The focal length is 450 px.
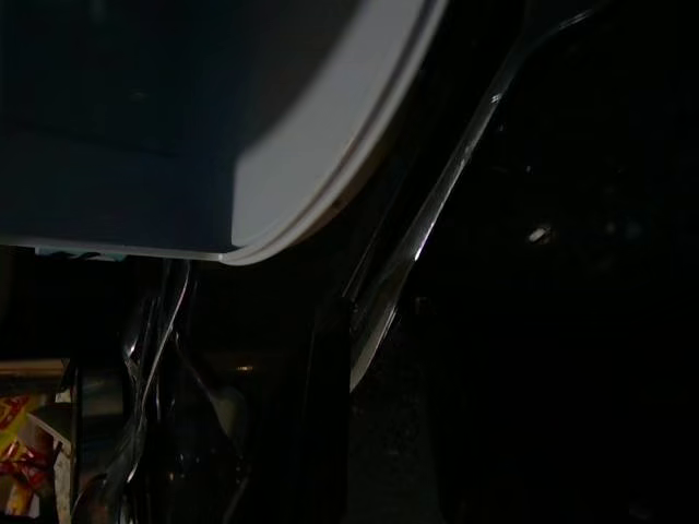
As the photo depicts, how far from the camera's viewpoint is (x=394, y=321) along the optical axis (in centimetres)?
11.3

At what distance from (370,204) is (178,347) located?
7.50 inches

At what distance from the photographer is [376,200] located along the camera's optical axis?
0.364ft

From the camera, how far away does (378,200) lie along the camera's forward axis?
4.34 inches

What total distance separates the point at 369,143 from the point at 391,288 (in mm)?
36

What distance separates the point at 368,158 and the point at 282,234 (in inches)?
1.41

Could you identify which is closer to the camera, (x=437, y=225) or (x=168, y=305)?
(x=437, y=225)

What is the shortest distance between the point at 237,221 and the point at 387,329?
6.7 centimetres

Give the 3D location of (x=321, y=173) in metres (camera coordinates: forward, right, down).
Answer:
(0.103, -0.008, -0.020)

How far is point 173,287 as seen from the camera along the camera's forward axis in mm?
256

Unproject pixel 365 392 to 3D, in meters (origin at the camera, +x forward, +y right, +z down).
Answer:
(0.119, 0.003, 0.036)

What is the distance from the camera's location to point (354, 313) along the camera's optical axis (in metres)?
0.11

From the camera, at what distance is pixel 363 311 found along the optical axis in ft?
0.37

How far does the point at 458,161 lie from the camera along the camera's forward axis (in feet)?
0.32

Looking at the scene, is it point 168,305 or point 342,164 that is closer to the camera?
point 342,164

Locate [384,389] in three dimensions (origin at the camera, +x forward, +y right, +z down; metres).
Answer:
(0.118, 0.008, 0.035)

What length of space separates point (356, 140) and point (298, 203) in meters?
0.03

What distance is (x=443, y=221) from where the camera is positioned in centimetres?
10.2

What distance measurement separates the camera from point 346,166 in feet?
0.31

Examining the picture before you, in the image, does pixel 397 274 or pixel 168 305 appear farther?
pixel 168 305

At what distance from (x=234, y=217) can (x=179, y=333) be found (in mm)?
129
